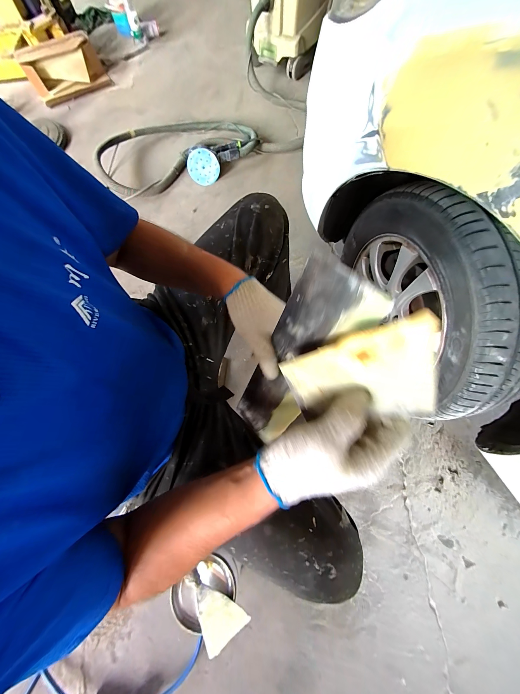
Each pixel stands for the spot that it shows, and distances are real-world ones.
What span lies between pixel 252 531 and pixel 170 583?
11.3 centimetres

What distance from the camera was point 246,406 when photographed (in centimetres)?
40.9

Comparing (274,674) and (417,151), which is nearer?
(417,151)

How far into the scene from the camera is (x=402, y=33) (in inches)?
12.95

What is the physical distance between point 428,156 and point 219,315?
0.411 m

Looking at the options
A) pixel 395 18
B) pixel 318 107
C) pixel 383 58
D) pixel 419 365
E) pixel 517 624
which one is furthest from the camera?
pixel 517 624

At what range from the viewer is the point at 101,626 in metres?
0.650

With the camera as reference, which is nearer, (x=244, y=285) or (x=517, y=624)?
(x=244, y=285)

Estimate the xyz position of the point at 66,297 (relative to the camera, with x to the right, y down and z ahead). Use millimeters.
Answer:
(-161, -41, 195)

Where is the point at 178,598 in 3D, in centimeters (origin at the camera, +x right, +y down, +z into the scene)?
(-18.9, 58.2, 54.5)

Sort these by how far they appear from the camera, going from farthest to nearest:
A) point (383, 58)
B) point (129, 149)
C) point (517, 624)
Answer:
point (129, 149)
point (517, 624)
point (383, 58)

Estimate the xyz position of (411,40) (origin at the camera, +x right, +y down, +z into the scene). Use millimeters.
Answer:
(207, -418, 321)

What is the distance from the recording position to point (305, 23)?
1.271m

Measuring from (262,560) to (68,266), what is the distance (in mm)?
409

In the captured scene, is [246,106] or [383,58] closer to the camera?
[383,58]

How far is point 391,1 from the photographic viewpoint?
332 mm

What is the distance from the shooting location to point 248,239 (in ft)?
1.488

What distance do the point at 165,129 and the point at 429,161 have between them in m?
1.519

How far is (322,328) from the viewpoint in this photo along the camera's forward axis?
24.5 centimetres

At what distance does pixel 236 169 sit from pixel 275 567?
1.531 meters

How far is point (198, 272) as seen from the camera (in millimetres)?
330

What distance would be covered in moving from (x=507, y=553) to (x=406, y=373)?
1.007m

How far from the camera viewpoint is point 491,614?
666 millimetres
